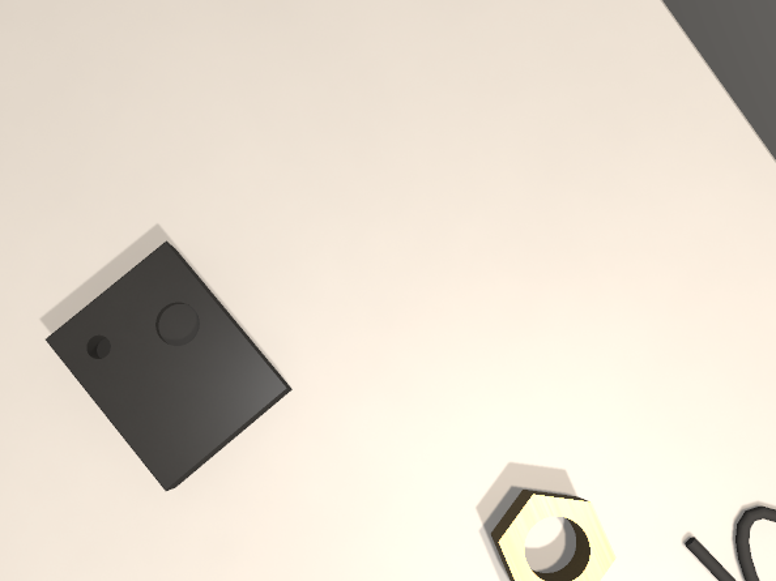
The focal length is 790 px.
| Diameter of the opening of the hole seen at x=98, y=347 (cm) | 1.0 centimeters |
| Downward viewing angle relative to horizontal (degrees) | 81° |
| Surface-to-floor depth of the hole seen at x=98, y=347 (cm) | 1.2 centimeters |
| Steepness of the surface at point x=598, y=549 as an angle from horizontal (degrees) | 0° |
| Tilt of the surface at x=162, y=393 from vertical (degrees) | 90° |
